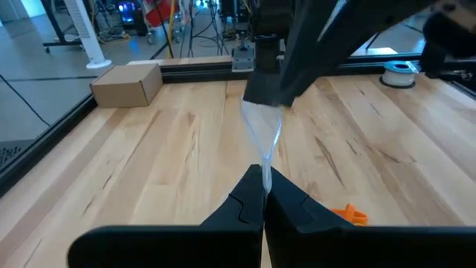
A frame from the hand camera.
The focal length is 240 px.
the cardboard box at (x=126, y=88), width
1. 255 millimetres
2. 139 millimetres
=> 2.
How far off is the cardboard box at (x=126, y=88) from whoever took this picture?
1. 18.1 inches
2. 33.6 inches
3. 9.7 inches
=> 1.
